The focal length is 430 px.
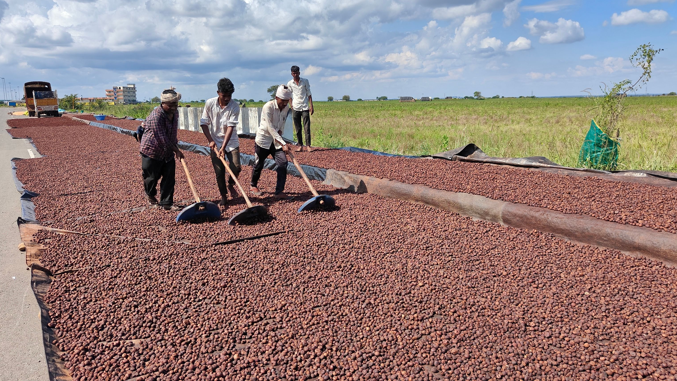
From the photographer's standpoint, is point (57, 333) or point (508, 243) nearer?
point (57, 333)

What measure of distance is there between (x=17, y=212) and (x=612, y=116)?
891cm

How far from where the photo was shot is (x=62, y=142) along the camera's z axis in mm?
12844

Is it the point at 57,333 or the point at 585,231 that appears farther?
the point at 585,231

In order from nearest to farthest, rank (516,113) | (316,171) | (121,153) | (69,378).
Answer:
(69,378) < (316,171) < (121,153) < (516,113)

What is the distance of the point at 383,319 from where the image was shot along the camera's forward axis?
278 centimetres

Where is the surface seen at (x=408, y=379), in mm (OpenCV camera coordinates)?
(357, 966, 2204)

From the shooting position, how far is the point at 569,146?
28.3 ft

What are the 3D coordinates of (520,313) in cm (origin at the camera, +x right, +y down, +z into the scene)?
(118, 79, 281)

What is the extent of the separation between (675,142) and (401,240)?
8814 millimetres

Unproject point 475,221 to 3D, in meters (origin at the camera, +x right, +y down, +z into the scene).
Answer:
(1.48, 0.33, 4.66)

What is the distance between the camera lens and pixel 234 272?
11.5 ft

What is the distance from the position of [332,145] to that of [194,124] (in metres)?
7.74

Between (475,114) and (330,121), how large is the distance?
13087mm

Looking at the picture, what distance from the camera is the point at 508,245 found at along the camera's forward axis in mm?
3939

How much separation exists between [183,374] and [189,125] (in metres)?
16.4

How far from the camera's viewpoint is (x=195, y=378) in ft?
7.33

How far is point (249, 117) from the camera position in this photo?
13442 mm

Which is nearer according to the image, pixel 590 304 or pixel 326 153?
pixel 590 304

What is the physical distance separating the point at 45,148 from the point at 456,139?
1120 centimetres

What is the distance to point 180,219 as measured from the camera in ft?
15.6

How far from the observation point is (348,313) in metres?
2.86

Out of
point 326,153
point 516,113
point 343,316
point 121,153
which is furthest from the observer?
point 516,113
